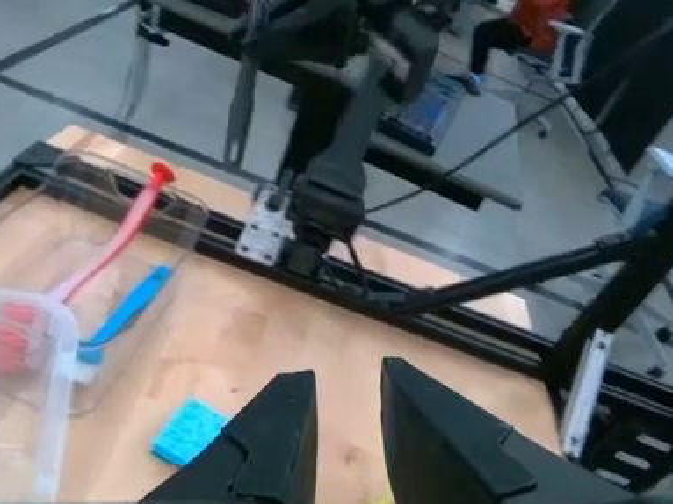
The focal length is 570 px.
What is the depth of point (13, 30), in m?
2.813
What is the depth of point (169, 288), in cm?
64.4
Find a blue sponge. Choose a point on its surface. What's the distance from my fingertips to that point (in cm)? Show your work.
Where the fingertips would meet: pixel (342, 379), depth ≈ 11.0 cm
Blue sponge: pixel (197, 424), depth ≈ 50.9 cm
Forward = object depth - fingertip depth = 50.9 - 11.0 = 39.9 cm
Right of the fingertips ≈ -9.2 cm
Down from the fingertips ≈ 11.0 cm
Total distance = sqrt(forward^2 + right^2 + down^2) = sqrt(39.9^2 + (-9.2)^2 + 11.0^2) = 42.4 cm
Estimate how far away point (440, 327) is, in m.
0.728
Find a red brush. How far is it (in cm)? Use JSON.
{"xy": [13, 341], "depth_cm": 41.3}
